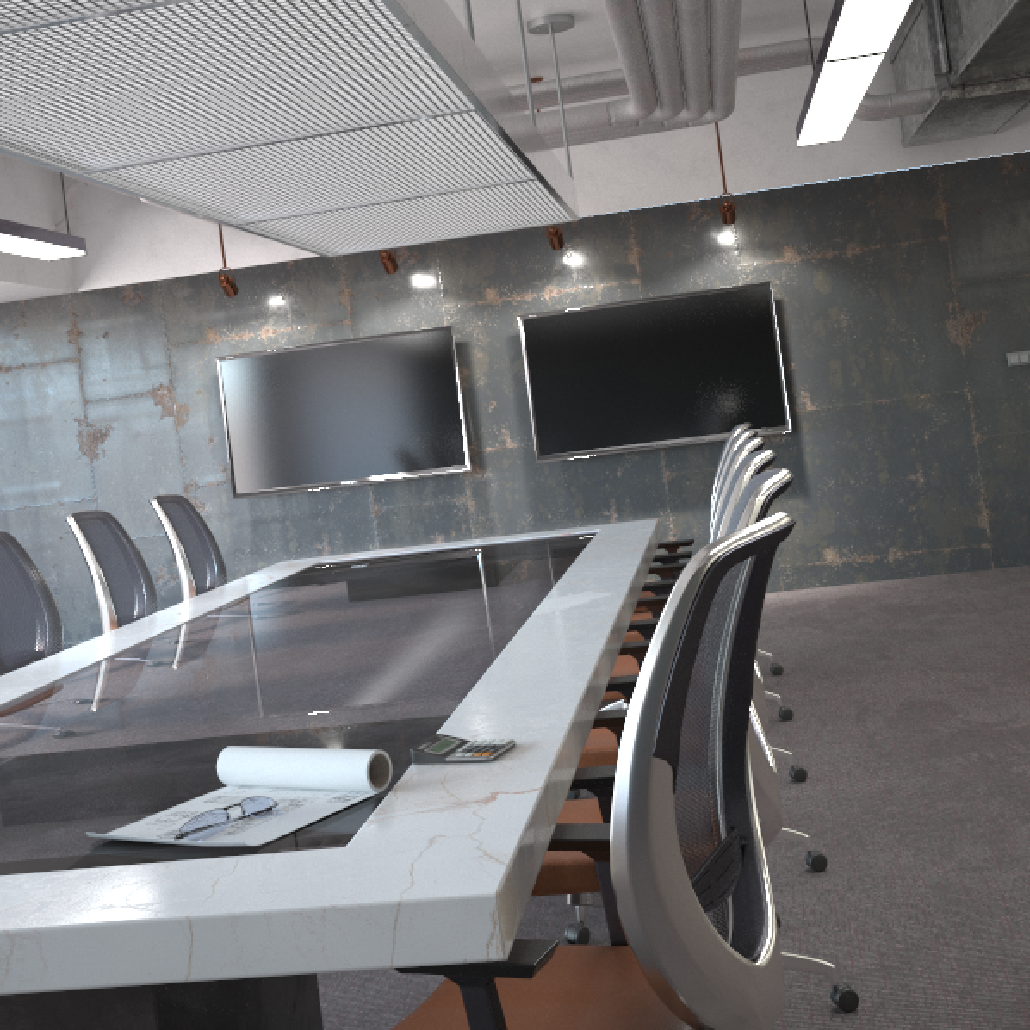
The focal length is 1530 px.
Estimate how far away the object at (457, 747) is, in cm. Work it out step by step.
Opposite edges: (412, 749), (512, 748)
True size: about 18.2 cm
Apparent size = sqrt((512 - 412)^2 + (749 - 748)^2) = 100 px
Depth = focal length * true size / apparent size = 1530 * 18.2 / 100 = 278.5 cm
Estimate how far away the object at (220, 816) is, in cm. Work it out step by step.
Opposite edges: (174, 836), (275, 802)
True size: about 17.2 cm
Apparent size = sqrt((275 - 174)^2 + (836 - 802)^2) = 107 px
Depth = focal length * true size / apparent size = 1530 * 17.2 / 107 = 245.9 cm
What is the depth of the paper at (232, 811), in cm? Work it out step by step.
Opposite edges: (90, 836), (391, 765)
True size: about 51.6 cm
Apparent size = sqrt((391 - 90)^2 + (836 - 765)^2) = 309 px
Depth = focal length * true size / apparent size = 1530 * 51.6 / 309 = 255.5 cm
